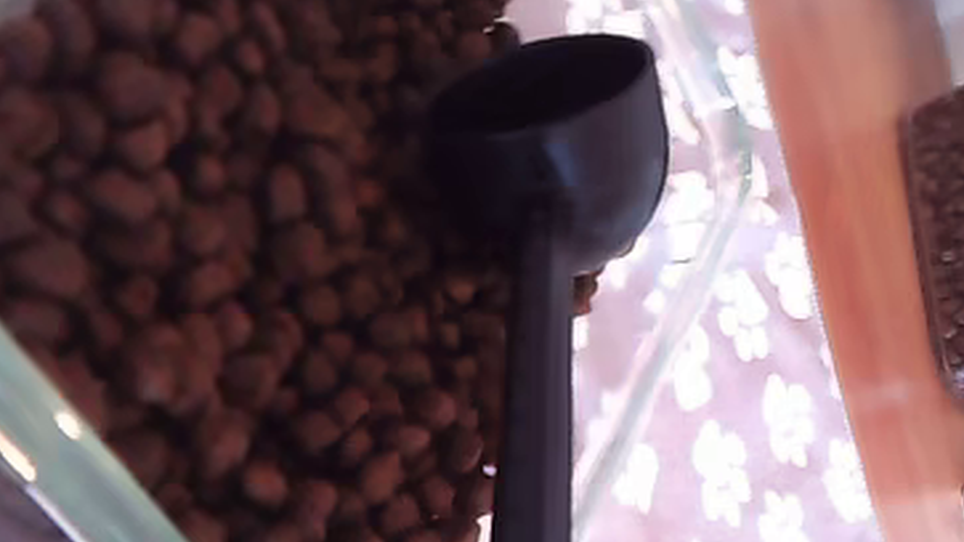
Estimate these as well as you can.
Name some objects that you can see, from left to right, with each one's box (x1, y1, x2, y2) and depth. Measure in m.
brown cocoa cereal ball: [3, 239, 90, 300], 0.150 m
brown cocoa cereal ball: [197, 409, 252, 481], 0.165 m
brown cocoa cereal ball: [239, 460, 289, 510], 0.168 m
brown cocoa cereal ball: [332, 425, 374, 473], 0.189 m
brown cocoa cereal ball: [356, 452, 404, 505], 0.188 m
brown cocoa cereal ball: [377, 494, 422, 539], 0.190 m

